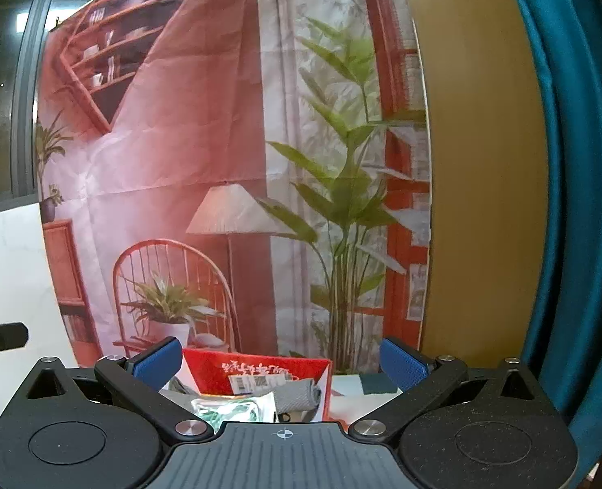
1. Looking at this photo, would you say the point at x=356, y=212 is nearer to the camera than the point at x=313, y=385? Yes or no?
No
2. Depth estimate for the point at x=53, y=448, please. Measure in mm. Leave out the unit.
33
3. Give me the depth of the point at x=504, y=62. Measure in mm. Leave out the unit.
476
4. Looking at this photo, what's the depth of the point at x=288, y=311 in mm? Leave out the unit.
787
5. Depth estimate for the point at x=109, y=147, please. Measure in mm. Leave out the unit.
736
